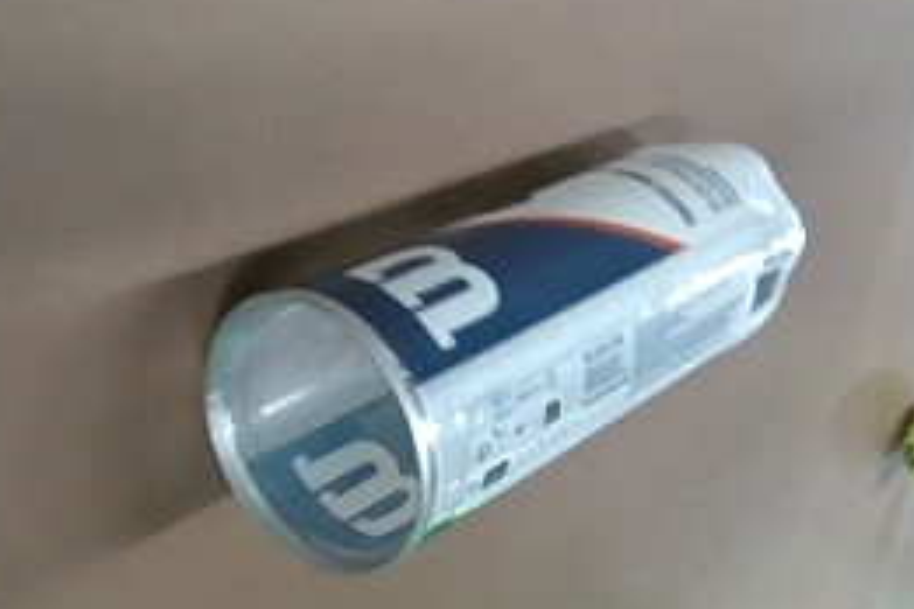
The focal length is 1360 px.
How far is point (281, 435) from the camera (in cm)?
34.7
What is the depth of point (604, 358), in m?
0.38
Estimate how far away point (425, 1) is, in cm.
36.9
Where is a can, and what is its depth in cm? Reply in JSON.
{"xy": [383, 393], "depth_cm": 33.1}
